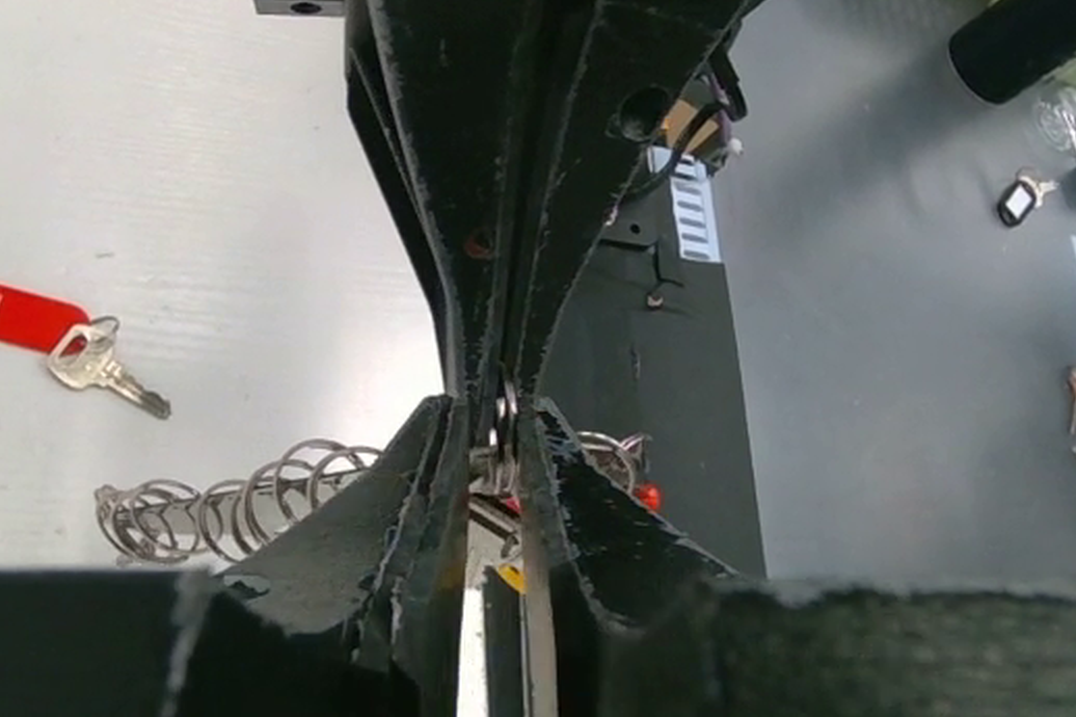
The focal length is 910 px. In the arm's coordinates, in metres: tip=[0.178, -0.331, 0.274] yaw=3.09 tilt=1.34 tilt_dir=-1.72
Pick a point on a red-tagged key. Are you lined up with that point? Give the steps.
Red-tagged key: at (9, 316)
Spot straight below the gripper: (250, 599)
Gap right in the image ≈ -0.110 m
Gap up in the image ≈ 0.101 m
Image right, in the arm's axes = (cos(yaw), sin(yaw)) = (cos(3.09), sin(3.09)) = (-0.999, 0.052)
Image up, in the arm's axes = (-sin(yaw), cos(yaw)) = (-0.052, -0.999)
Move = gap right × image right + gap up × image up = -0.110 × (-0.999, 0.052) + 0.101 × (-0.052, -0.999) = (0.105, -0.107) m
Goal = tip + move = (0.178, -0.331) + (0.105, -0.107) = (0.283, -0.438) m
Length of the move = √(0.105² + (-0.107)²) = 0.150 m
Lined up (within 0.02 m)? 0.150 ≥ 0.02, so no
